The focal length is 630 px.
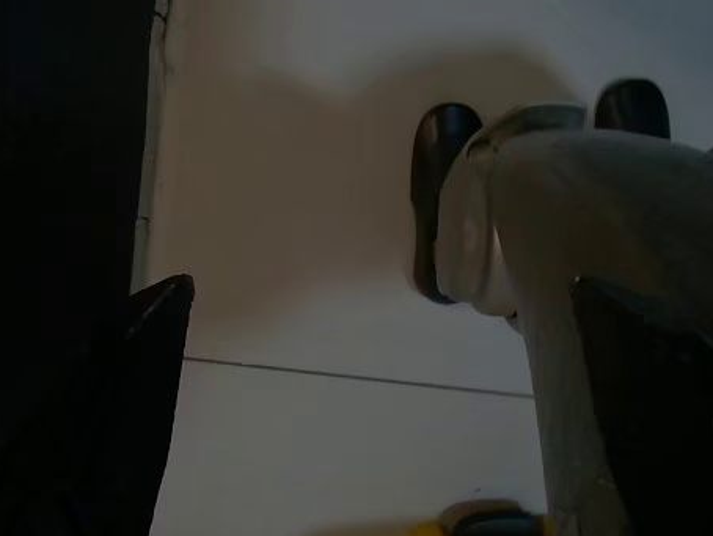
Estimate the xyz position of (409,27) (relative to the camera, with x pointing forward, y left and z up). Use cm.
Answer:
(53.7, -4.6, 20.8)

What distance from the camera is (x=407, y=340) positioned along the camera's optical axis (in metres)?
0.611

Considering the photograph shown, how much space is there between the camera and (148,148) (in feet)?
1.699

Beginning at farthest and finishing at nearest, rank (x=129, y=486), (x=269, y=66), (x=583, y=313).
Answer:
(x=269, y=66) > (x=583, y=313) > (x=129, y=486)

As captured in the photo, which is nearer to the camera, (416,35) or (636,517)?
(636,517)

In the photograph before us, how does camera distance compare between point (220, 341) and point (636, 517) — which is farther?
point (220, 341)

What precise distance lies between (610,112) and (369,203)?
0.236 m

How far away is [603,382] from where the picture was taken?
0.329 ft

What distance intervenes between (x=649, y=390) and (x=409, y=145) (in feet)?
1.614

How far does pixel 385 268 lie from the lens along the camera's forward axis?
58.8cm

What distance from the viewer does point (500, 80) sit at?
0.556m

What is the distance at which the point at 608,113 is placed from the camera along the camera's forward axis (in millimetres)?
573

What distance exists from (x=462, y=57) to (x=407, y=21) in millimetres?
58

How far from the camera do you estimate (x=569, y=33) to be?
552 mm

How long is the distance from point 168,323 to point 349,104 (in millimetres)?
474

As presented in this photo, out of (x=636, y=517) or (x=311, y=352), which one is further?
(x=311, y=352)

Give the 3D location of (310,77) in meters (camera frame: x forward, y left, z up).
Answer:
(0.537, 0.040, 0.165)

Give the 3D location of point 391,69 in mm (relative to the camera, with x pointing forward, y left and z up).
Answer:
(543, -31, 173)

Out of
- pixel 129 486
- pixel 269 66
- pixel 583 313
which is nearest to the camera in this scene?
pixel 129 486

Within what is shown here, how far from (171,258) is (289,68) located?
0.196 meters

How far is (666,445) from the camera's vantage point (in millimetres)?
82

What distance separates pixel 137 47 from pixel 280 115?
0.420 ft

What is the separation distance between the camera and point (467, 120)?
21.20 inches
